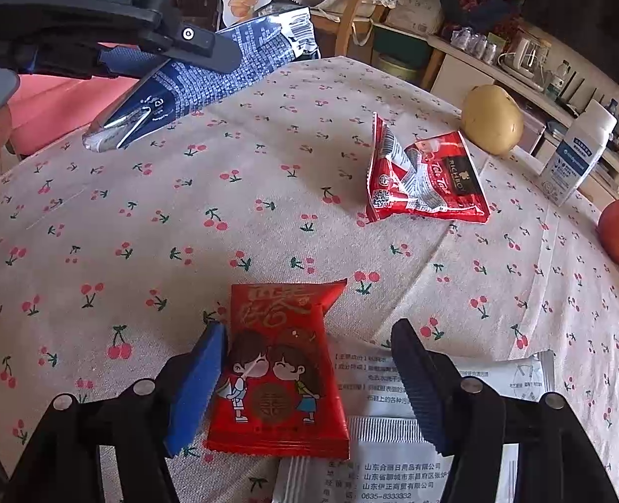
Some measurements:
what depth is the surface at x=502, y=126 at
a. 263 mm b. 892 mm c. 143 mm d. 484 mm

a. 263 mm

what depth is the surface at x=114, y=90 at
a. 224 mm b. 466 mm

a. 224 mm

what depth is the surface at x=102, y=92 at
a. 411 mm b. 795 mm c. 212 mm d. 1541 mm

c. 212 mm

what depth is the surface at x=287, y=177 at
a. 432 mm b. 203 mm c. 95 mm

b. 203 mm

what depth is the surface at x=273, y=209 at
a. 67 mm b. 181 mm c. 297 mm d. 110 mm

b. 181 mm

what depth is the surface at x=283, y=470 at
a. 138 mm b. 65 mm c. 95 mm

c. 95 mm

